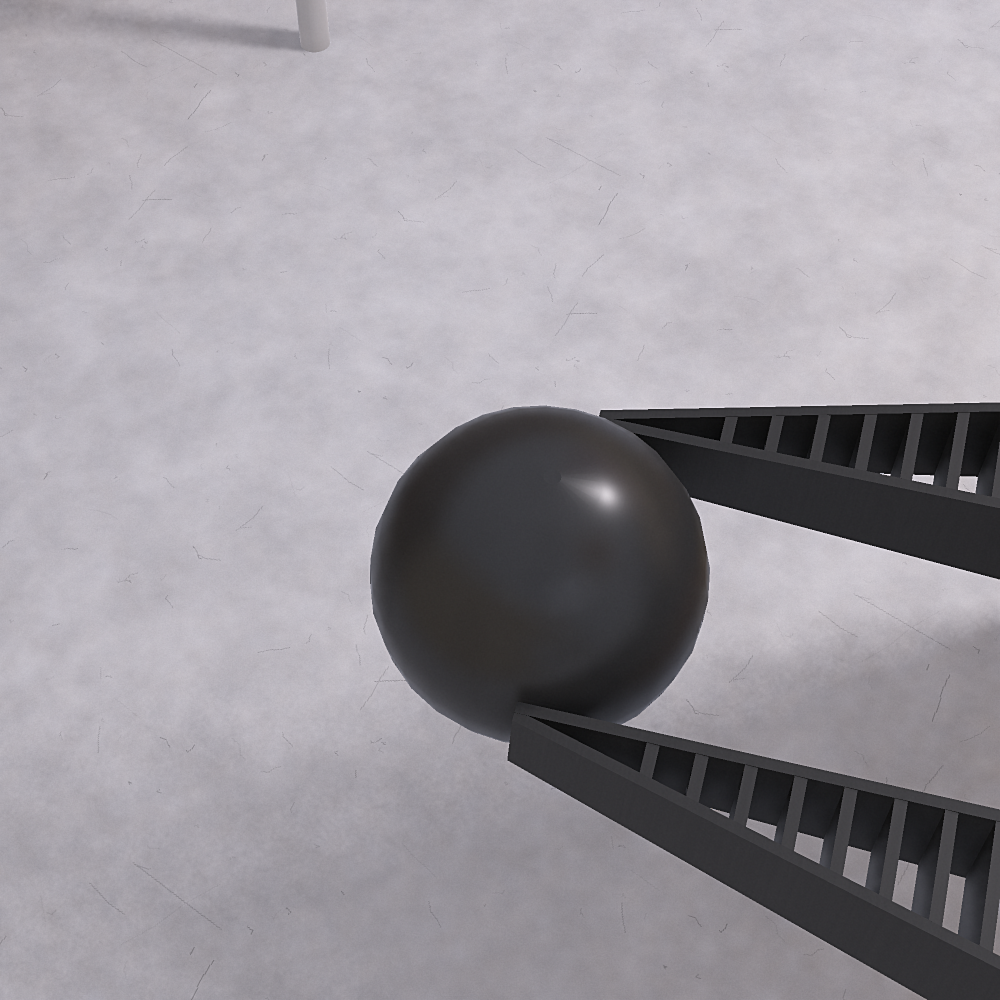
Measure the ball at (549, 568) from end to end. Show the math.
True span ≈ 6.4 cm
Edges: (372, 596), (704, 544)
Apparent span = √((704 - 372)² + (596 - 544)²) = 336 px
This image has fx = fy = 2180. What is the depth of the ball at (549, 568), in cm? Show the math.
Distance from the camera = focal length · true span / apparent span = 2180 · 6.4 / 336 = 41.5 cm
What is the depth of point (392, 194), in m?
1.909
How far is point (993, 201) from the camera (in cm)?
188.9
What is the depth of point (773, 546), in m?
1.653
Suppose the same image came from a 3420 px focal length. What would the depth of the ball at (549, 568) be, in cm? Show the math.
Distance from the camera = focal length · true span / apparent span = 3420 · 6.4 / 336 = 65.1 cm
